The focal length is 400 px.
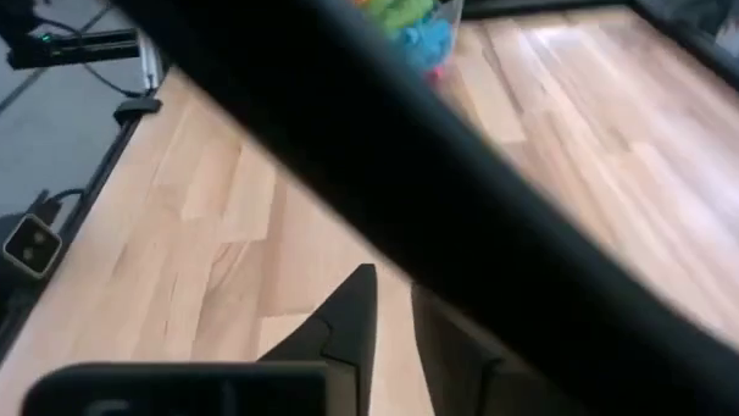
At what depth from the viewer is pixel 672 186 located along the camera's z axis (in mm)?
370

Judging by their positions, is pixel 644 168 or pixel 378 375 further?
pixel 644 168

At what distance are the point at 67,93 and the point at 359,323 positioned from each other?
0.701 meters

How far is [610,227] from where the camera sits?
1.124 ft

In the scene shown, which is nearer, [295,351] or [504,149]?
[295,351]

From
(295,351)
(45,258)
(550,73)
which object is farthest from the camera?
(550,73)

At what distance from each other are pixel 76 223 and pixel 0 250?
0.087 metres

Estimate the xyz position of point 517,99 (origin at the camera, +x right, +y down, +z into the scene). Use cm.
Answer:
(17.7, -13.0, 47.9)

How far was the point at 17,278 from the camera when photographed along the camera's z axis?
1.060 feet

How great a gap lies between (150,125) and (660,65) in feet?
2.144

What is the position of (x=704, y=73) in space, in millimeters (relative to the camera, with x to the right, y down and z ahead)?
(408, -163, 488)

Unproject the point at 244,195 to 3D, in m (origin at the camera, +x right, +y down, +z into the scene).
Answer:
(-0.127, -0.012, 0.400)

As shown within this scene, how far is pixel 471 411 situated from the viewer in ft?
0.219

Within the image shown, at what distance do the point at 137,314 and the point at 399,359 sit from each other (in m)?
0.214

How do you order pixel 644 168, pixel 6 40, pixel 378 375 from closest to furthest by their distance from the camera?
pixel 378 375, pixel 644 168, pixel 6 40

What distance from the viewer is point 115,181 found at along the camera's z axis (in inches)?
17.00

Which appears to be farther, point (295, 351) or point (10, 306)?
point (10, 306)

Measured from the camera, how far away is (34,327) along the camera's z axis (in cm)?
31.4

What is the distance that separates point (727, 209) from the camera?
0.347m

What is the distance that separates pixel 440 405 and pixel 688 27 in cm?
67.4

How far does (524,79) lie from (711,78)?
0.703 feet

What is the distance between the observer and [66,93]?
577mm

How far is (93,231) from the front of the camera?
0.382m
